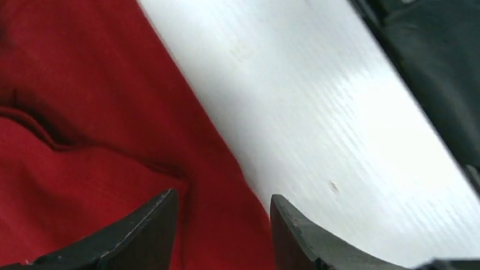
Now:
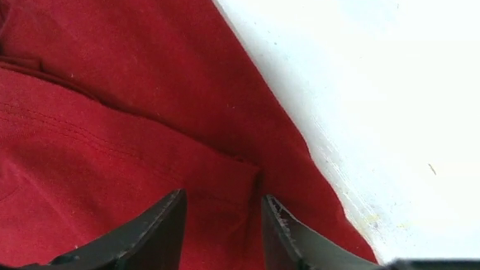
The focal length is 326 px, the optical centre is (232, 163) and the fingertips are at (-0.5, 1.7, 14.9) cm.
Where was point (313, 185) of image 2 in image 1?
[246, 199]
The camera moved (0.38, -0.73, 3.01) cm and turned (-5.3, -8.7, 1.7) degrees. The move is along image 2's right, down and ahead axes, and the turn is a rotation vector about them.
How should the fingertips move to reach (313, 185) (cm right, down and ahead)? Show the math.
Same point in image 1: (246, 199)
Lens distortion: small
Without the rotation = (246, 199) rotated by (5.3, 8.7, -1.7) degrees = (297, 168)
Disparity in y = 168 - 185 = -17 px
Pixels from centre = 168 - 163 = 5 px
Depth = (focal length × move down - pixels from centre × move ahead) / disparity = (326 × (-0.73) - 5 × 3.01) / (-17) = (-237.98 - 15.05) / (-17) = -253.03 / (-17) = 14.9 cm
Right of the camera = (x - centre x) × depth / focal length = (313 - 232) × 14.9 / 326 = 3.7 cm
Down from the camera = (y - centre y) × depth / focal length = (185 - 163) × 14.9 / 326 = 1.0 cm
From the fingertips = (right, down, depth) - fingertips = (3.7, 1.0, 14.9) - (-0.5, 1.7, 14.9) = (4.2, -0.7, 0.0) cm
Is that point where the fingertips would close? maybe
